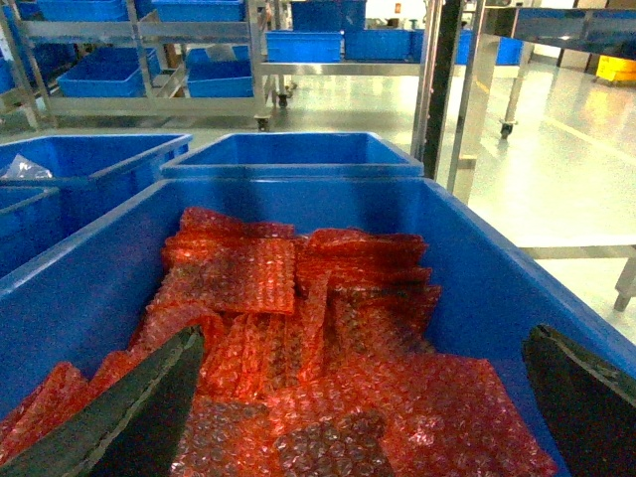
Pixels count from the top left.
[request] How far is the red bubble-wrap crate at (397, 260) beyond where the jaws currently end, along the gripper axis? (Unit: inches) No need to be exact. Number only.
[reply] 12
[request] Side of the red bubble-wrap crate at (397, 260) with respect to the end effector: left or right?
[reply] right
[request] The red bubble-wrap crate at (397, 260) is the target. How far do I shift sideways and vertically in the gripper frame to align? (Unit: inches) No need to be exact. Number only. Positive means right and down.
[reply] 3, 7
